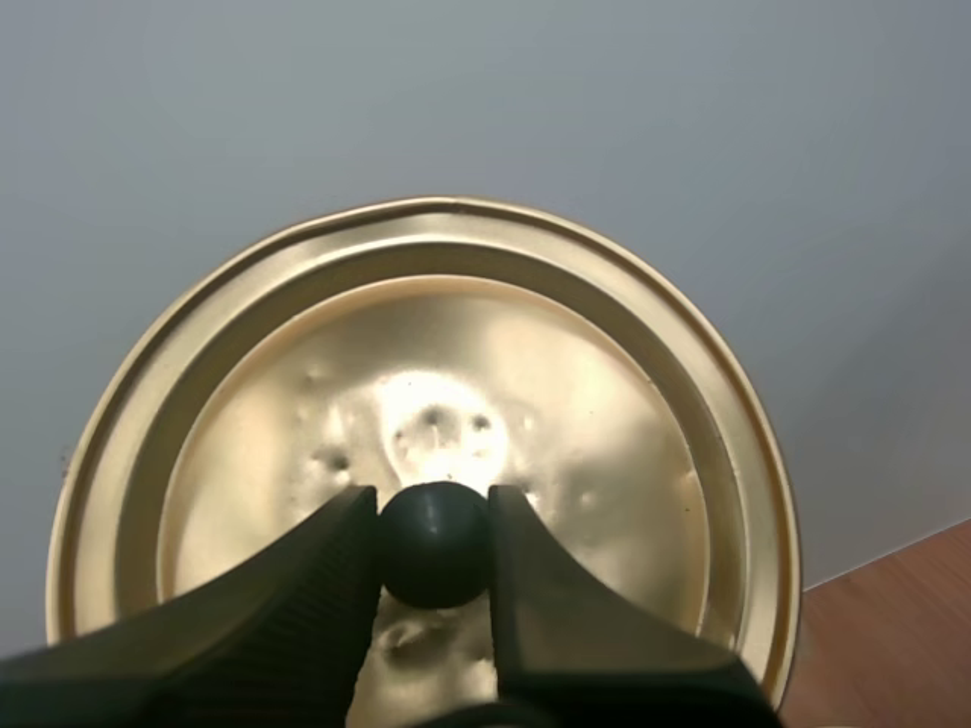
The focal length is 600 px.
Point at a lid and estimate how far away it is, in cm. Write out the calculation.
Location: (392, 348)
Endpoints: (99, 404), (781, 464)
Span in pixels = sqrt((781 - 99)^2 + (464 - 404)^2) = 685 px
Real span: about 15.7 cm
Distance = focal length * real span / span in pixels = 600 * 15.7 / 685 = 13.8 cm
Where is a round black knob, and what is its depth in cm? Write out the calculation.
Location: (433, 527)
Endpoints: (434, 483), (434, 607)
Span in pixels = 607 - 483 = 124 px
Real span: about 2.5 cm
Distance = focal length * real span / span in pixels = 600 * 2.5 / 124 = 12.1 cm
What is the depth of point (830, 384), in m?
0.394
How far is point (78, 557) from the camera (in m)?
0.129
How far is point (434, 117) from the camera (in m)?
0.257
